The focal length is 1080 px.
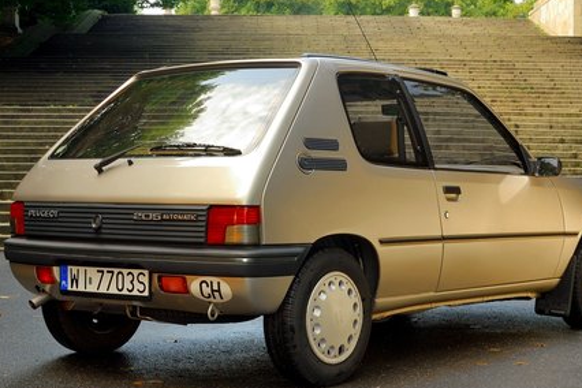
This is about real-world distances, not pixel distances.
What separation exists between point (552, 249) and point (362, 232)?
1990 mm

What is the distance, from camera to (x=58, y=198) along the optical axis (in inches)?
224

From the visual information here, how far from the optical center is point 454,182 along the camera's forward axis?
20.7 feet

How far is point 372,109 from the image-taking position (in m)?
6.00

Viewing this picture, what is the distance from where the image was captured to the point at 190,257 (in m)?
5.10

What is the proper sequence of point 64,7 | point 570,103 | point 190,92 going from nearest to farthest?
point 190,92, point 570,103, point 64,7

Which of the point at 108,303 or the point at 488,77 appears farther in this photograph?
the point at 488,77

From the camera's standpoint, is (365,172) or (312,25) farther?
(312,25)

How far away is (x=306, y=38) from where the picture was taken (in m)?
34.2

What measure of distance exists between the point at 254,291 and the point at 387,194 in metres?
1.12

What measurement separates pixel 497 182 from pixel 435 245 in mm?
817

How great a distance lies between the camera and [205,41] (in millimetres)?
33744

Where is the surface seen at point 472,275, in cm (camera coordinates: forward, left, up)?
(643, -108, -49)

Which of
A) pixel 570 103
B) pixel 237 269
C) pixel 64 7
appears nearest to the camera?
pixel 237 269

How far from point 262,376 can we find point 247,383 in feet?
0.63

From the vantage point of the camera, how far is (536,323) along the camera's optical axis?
791 centimetres

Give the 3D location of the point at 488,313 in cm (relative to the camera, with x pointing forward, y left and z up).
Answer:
(846, -156, -94)

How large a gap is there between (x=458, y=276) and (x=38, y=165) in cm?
249

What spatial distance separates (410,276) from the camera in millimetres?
5966

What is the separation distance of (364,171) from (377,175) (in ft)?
0.39

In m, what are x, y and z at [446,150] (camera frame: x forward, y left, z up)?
(6.31, -0.91, 0.25)

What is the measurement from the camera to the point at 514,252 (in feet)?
22.1

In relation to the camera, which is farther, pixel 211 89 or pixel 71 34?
pixel 71 34
